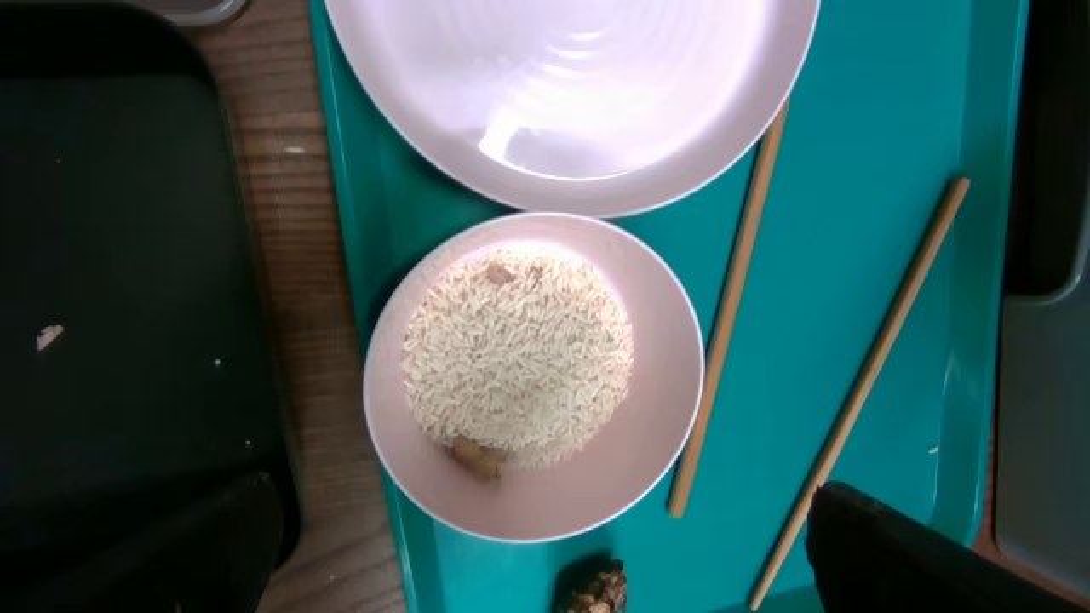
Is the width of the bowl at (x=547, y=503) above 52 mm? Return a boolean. True
